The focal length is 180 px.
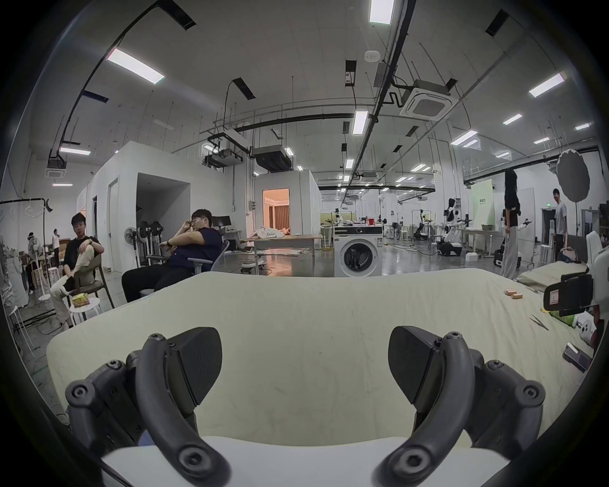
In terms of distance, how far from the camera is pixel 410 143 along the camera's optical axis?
7.260m

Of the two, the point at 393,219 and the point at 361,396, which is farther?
the point at 393,219

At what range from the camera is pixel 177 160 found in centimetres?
407.3

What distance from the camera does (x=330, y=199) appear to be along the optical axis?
819.6 cm

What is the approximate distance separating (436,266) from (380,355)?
12.289 ft

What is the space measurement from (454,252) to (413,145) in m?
4.843

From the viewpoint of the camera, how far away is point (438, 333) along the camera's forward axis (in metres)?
0.387

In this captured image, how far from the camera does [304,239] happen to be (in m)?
2.129

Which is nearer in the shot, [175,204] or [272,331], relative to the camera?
[272,331]

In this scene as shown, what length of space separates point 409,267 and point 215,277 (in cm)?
351.0

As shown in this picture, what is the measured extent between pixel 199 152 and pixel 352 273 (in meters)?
8.011

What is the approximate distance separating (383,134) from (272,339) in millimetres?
9242

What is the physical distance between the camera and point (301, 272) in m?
3.366

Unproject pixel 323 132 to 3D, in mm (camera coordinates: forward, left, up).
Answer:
(7250, -857, 5118)

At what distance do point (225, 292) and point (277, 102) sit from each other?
6.641 metres

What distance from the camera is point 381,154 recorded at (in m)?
8.106

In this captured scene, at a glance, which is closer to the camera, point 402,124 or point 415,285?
point 415,285

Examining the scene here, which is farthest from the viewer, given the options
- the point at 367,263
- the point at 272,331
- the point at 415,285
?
the point at 367,263

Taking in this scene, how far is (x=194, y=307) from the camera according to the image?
0.622m

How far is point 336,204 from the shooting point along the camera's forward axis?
320.98 inches

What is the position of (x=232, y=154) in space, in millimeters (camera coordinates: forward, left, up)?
(5658, 2599, 3210)

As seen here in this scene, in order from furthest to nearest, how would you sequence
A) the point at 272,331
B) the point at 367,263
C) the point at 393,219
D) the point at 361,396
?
the point at 393,219, the point at 367,263, the point at 272,331, the point at 361,396

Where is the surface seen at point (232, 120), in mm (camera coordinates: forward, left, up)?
(5432, 2751, 4710)
